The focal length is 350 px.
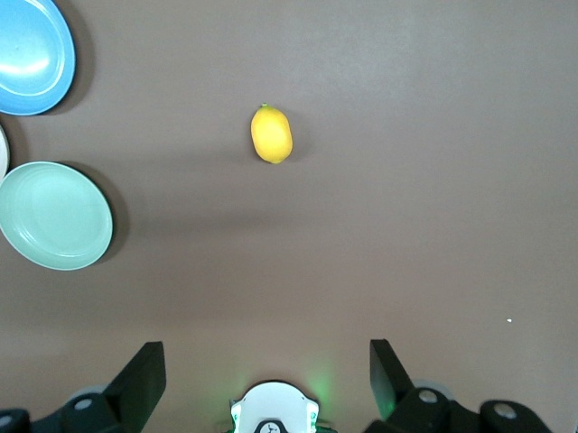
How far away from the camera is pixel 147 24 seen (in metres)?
0.52

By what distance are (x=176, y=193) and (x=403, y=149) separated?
39.2cm

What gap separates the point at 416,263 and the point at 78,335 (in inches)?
26.80

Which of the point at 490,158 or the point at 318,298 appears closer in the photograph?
the point at 490,158

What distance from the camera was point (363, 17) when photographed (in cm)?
51.8

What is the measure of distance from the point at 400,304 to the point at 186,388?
0.48 m

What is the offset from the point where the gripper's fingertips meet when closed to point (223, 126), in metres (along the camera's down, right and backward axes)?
(-0.209, -0.099, -0.406)

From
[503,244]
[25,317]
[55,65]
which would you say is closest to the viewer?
[55,65]

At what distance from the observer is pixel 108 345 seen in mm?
706

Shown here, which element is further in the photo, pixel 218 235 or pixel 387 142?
pixel 218 235

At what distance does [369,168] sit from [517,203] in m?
0.27

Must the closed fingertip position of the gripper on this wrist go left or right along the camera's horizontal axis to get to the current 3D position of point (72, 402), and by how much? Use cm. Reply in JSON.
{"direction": "left", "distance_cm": 5.4}

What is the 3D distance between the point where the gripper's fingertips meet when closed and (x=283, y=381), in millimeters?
635

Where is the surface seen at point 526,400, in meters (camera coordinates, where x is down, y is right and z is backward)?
(0.395, 0.508, -0.746)

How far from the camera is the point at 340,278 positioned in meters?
0.65

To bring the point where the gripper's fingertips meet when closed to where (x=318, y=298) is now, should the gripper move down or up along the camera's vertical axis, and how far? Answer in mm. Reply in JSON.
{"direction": "down", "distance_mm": 93}

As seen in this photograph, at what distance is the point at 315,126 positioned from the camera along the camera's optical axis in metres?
0.57

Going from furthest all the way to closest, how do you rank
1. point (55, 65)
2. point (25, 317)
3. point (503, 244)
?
point (25, 317), point (503, 244), point (55, 65)

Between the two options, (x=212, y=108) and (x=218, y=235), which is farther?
(x=218, y=235)

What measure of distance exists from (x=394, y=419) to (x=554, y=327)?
2.598ft

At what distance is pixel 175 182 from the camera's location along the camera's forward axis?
600mm

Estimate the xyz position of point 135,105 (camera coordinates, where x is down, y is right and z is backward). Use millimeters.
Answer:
(-181, -252, -560)

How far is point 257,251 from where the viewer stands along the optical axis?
2.093 feet

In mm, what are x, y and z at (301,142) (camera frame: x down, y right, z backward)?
(-124, 17, -577)

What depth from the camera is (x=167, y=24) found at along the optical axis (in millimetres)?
523

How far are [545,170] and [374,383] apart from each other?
0.62m

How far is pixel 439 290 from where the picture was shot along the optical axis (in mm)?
661
